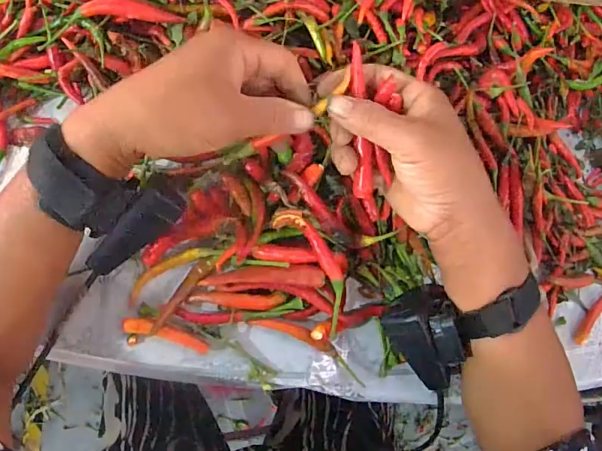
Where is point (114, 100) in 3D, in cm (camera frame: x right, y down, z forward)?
(-9.4, -6.4, 21.4)

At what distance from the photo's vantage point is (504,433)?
268 mm

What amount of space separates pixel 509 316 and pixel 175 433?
0.376 m

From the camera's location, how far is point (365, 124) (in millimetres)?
251

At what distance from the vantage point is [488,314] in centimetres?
26.6

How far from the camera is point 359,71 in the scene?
0.262 meters

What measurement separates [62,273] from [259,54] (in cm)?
17.9

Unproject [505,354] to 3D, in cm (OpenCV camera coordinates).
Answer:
(13.2, 8.2, 26.4)

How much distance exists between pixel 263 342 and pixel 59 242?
0.146 metres

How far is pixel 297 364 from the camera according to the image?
30.1 centimetres

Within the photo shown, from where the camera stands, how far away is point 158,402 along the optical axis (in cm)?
48.5

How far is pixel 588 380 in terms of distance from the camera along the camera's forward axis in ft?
1.127

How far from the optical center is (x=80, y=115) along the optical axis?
0.697ft

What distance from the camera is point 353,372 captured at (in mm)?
311

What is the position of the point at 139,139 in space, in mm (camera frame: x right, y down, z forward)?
(-81, -44, 222)
